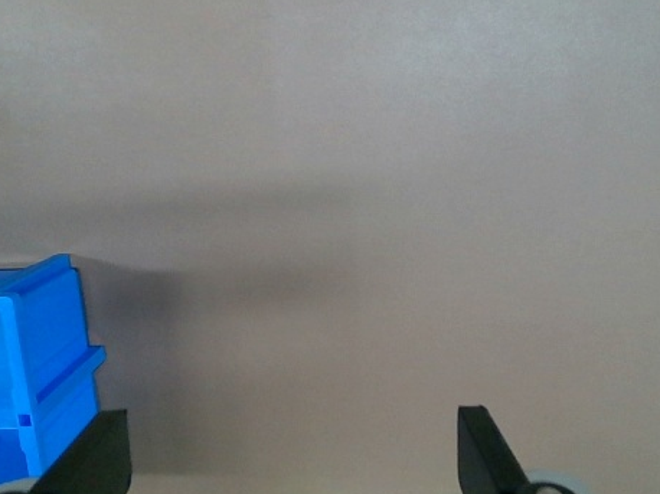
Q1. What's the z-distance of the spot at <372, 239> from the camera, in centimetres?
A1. Approximately 62 centimetres

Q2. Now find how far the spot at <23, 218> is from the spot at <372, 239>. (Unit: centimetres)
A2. Approximately 40 centimetres

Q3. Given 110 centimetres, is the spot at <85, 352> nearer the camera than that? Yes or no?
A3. Yes

